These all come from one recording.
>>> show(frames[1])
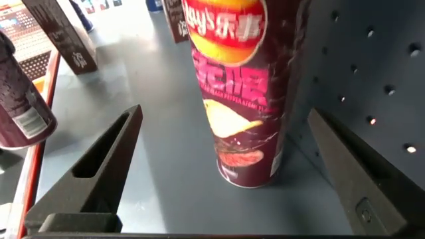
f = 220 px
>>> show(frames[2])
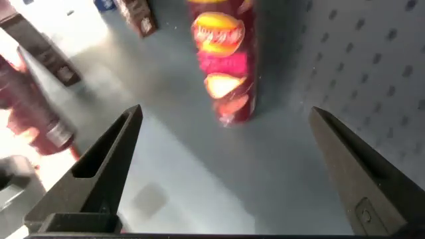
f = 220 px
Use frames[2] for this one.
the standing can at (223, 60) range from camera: 232 mm.
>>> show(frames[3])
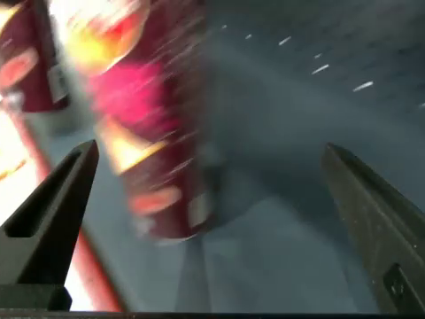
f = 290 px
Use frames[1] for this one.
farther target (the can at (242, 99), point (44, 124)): Point (44, 124).
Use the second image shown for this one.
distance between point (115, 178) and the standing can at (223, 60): 176 mm.
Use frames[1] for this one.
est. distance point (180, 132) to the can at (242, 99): 153 mm.
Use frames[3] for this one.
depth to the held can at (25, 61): 254 mm.
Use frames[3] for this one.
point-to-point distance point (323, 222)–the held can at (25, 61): 296 mm.
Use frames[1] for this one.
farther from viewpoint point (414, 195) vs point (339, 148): Point (339, 148).
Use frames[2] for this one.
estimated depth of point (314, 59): 241 mm.
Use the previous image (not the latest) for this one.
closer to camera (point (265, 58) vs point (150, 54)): Point (265, 58).
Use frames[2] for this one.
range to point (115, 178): 88 mm.
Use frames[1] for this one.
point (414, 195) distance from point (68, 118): 376 mm.
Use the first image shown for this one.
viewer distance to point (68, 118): 321 mm.
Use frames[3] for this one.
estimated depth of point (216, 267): 213 mm.
